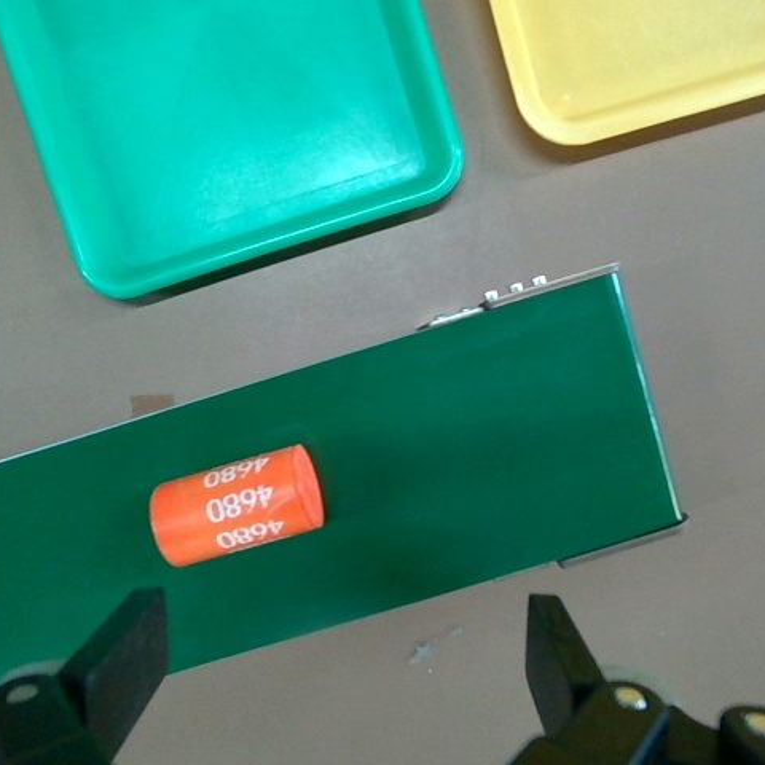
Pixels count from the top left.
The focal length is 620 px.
How far must the end effector move forward until its tips are level with the glossy yellow tray seen at <600, 67>?
A) 19.8 inches B) 5.5 inches C) 2.9 inches D) 10.4 inches
Answer: D
Compute the distance along the gripper's forward axis from the finger tips to the green tray seen at <217, 134>.
A) 10.4 inches B) 4.8 inches
Answer: A
Vertically, in the tool's frame, how far is it from the tool tip's line to the green tray seen at <217, 134>?
A) 7.7 inches up B) 7.7 inches down
Answer: A
To aim at the glossy yellow tray seen at <600, 67>, must I shift up or down in what my camera sees?
A) up B) down
Answer: A
Which way is the glossy yellow tray seen at <600, 67> from the gripper, left or right?
A) left B) right
Answer: B
The green tray seen at <217, 134>, left or right of the fingertips, and how much?
A) 4.0 inches to the right B) 4.0 inches to the left
Answer: B
